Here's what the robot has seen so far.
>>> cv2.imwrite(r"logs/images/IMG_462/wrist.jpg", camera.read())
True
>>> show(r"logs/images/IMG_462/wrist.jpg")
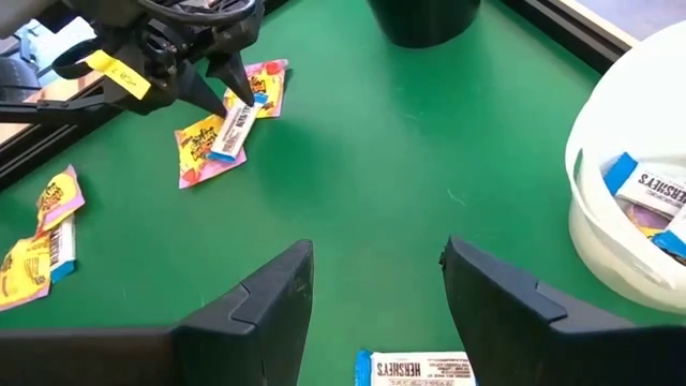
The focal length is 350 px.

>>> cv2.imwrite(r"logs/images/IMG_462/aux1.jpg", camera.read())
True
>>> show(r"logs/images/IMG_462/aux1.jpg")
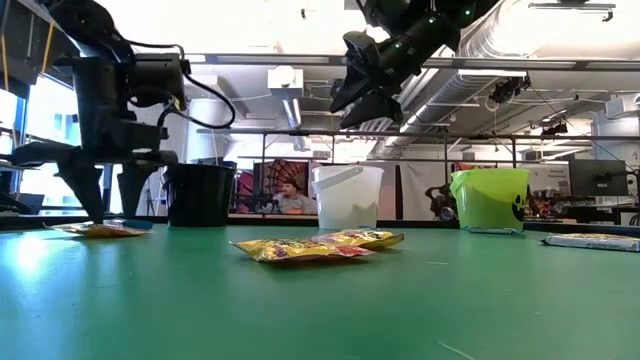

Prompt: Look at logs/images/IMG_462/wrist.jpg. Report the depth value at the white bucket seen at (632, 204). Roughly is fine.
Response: 0.24 m

